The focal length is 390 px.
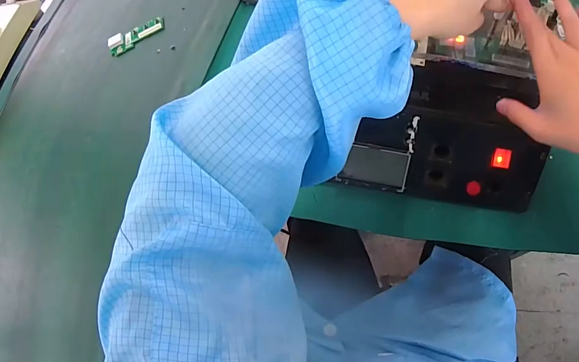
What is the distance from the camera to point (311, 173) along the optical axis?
27.3 centimetres

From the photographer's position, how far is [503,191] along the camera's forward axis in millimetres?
365

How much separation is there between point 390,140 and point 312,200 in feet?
0.353

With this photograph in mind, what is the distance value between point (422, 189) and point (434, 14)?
0.709 feet

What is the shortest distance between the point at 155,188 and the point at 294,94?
99mm

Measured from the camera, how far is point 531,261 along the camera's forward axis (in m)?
1.030

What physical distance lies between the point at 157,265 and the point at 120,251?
0.115 ft

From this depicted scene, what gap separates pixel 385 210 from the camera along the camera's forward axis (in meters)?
0.403

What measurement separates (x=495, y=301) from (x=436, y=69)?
387mm

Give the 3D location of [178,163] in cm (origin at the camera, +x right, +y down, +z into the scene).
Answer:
(-6.5, -0.9, 21.9)

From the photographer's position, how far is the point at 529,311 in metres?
0.970

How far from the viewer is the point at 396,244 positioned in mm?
1094

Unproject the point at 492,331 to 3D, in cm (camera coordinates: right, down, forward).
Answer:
(29.0, 23.7, 49.7)

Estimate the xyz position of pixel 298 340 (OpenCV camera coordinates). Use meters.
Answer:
(0.002, 0.111, 0.257)

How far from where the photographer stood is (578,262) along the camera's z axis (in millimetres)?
983

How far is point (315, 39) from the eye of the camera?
189 millimetres

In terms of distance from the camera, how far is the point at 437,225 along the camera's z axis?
0.385m
